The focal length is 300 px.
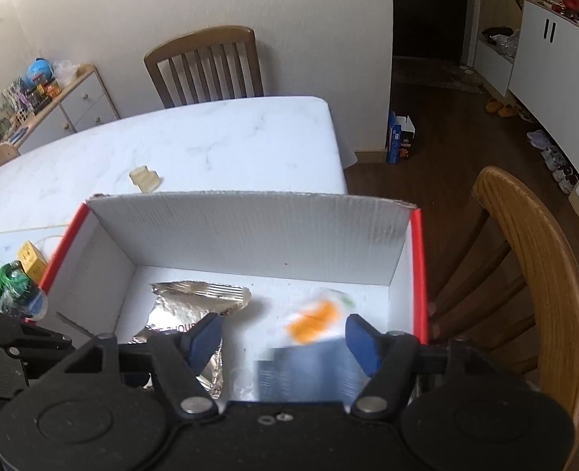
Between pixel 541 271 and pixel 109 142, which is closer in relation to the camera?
pixel 541 271

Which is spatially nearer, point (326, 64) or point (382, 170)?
point (326, 64)

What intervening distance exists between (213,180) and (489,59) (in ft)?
8.68

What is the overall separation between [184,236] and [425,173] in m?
1.40

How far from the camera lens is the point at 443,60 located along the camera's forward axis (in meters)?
2.17

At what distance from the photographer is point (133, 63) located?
101.4cm

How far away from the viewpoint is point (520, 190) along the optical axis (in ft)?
0.91

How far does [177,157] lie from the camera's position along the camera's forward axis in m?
0.42

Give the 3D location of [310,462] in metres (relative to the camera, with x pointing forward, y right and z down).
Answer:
(0.040, 0.004, 0.039)

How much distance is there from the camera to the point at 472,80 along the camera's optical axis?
193.9cm

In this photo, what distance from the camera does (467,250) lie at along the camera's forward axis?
0.43 m

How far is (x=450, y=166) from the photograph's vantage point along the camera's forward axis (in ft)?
4.58

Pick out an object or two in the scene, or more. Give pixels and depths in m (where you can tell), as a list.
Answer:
- foil packets (196, 309): 0.225 m
- clear bag (311, 321)

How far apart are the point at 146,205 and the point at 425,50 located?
2.88 metres

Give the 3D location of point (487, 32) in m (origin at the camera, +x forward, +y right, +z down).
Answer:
(1.678, 1.704, -1.781)

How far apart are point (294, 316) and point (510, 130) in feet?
7.30

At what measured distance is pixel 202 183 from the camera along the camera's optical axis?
37.8 centimetres

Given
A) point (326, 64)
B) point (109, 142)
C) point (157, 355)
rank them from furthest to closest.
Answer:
point (326, 64)
point (109, 142)
point (157, 355)
